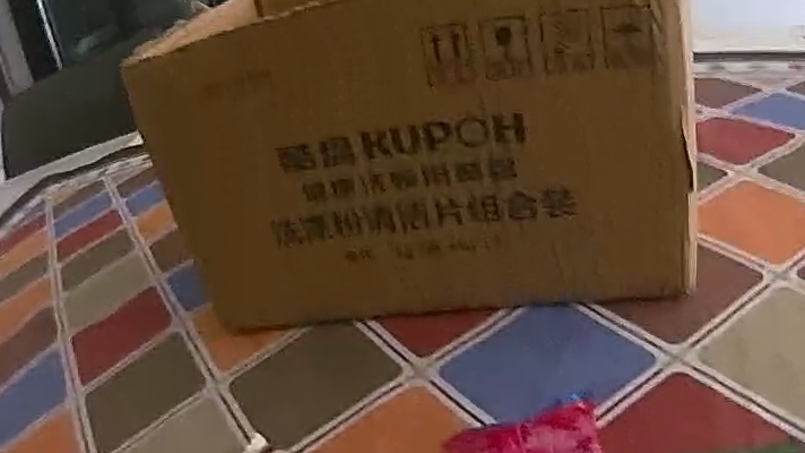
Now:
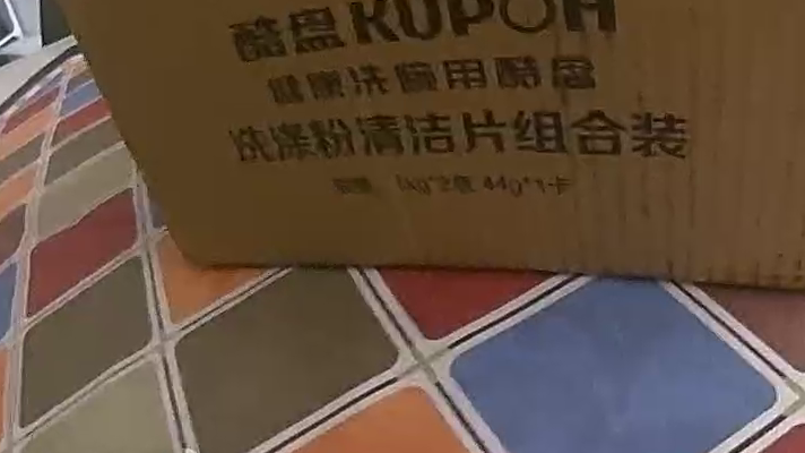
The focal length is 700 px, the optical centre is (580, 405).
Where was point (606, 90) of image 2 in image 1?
[523, 178]
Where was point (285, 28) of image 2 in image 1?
[316, 151]
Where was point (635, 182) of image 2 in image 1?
[547, 236]
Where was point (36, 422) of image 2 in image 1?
[113, 452]
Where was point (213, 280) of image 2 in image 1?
[248, 340]
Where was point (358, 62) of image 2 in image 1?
[366, 172]
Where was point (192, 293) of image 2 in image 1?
[234, 351]
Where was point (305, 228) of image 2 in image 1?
[323, 293]
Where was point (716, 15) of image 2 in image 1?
[584, 124]
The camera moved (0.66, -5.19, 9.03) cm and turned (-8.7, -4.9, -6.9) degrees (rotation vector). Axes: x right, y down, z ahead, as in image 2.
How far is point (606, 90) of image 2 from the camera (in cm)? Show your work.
In image 1: (523, 178)
Lens distortion: too large to triangulate
Depth by eye ≈ 15.3 cm
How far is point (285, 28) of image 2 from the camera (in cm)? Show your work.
In image 1: (316, 151)
Lens distortion: too large to triangulate
Depth by eye ≈ 14.8 cm
